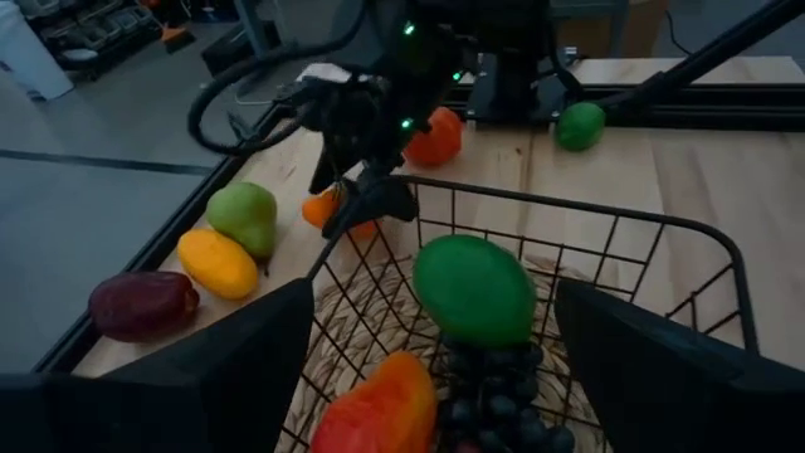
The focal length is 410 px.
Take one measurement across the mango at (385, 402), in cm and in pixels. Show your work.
Actual span: about 6.7 cm
Opposite edges: (333, 402), (437, 402)
Apparent span = 437 - 333 = 104 px
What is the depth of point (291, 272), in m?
0.428
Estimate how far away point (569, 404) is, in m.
0.291
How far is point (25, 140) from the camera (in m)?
2.694
